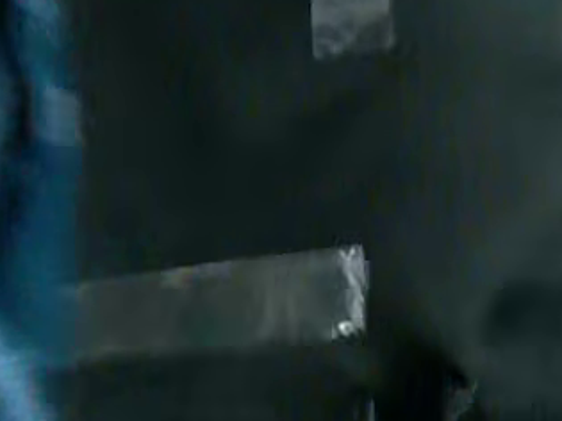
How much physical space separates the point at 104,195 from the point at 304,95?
0.052 meters

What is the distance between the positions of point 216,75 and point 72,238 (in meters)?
0.051

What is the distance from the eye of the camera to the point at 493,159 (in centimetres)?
13.9

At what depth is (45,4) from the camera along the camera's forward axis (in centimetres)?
14.0

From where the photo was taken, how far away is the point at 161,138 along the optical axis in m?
0.143

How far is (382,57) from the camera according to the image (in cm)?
14.0

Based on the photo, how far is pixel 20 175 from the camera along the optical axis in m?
0.148

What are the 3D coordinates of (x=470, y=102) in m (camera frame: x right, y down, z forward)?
(0.048, -0.027, 0.140)

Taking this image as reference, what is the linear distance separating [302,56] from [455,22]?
0.040 metres

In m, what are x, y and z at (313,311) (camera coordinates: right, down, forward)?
(0.008, 0.023, 0.135)

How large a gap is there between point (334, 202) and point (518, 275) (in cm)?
5.1

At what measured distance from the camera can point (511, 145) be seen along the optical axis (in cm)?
14.1

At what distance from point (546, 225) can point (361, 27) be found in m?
0.070

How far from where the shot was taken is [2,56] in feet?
0.466

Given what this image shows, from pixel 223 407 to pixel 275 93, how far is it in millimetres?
77

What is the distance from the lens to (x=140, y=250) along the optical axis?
14.4cm

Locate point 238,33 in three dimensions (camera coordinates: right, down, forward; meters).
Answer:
(-0.010, -0.043, 0.144)

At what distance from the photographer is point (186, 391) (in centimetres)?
14.5
